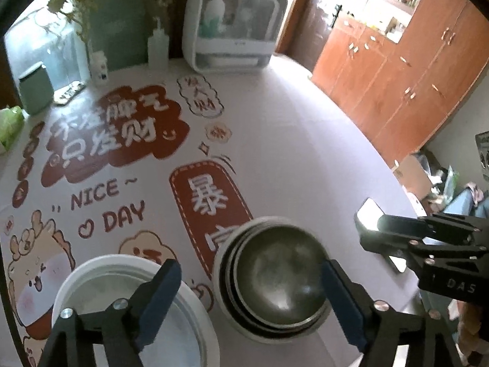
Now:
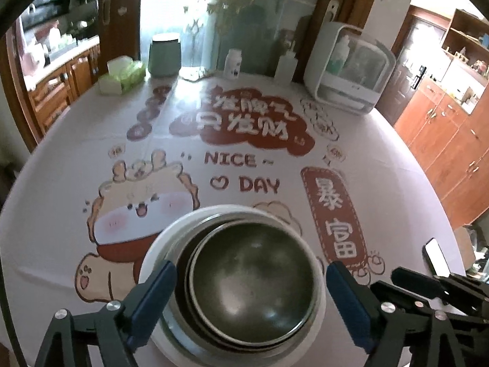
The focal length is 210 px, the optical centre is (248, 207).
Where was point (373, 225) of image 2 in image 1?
[275, 214]
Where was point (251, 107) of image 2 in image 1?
[117, 112]
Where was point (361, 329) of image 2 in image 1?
on the gripper
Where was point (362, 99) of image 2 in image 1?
[252, 53]
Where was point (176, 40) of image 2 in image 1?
[40, 67]
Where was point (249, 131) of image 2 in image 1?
[111, 148]
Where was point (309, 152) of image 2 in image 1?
[181, 146]
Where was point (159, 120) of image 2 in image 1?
[33, 172]
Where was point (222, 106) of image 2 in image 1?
[87, 125]
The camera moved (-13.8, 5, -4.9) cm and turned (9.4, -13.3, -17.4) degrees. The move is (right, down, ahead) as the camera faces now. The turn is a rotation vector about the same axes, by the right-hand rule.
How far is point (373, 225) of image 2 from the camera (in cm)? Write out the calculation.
Same point in image 1: (275, 214)
Lens distortion: too large to triangulate
Depth ≈ 34.7 cm
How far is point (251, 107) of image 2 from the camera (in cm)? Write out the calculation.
Same point in image 1: (117, 112)
Lens distortion: too large to triangulate
Depth ≈ 49.3 cm
